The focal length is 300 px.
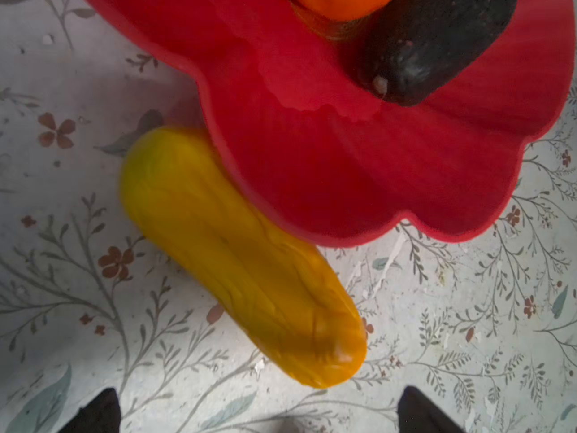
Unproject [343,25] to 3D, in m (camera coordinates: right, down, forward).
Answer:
(0.026, -0.089, 0.160)

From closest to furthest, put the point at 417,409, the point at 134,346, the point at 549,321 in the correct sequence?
the point at 417,409 < the point at 134,346 < the point at 549,321

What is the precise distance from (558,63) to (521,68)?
0.052 feet

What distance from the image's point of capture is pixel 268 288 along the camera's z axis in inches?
4.15

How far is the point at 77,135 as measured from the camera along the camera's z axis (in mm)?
106

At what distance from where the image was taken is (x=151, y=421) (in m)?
0.119

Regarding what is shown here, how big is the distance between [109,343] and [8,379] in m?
0.033

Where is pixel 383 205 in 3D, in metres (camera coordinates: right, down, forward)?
(0.036, -0.004, 0.122)

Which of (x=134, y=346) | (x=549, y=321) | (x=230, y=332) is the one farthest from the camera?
(x=549, y=321)

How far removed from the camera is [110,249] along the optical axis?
112 millimetres

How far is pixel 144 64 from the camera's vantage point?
0.118 m

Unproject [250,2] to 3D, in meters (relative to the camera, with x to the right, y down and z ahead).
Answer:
(-0.018, -0.089, 0.138)

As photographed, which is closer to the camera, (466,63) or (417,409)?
(417,409)

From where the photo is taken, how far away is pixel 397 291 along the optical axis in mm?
191

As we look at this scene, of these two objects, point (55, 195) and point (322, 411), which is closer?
point (55, 195)

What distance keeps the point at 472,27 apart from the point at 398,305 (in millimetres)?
138

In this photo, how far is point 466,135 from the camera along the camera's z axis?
6.71 inches

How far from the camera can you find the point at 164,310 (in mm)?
122

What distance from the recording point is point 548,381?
0.940 ft

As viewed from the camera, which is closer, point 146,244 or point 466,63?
point 146,244

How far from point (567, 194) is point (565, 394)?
17.5cm

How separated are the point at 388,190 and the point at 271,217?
7.4 centimetres

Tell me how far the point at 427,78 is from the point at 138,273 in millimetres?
148
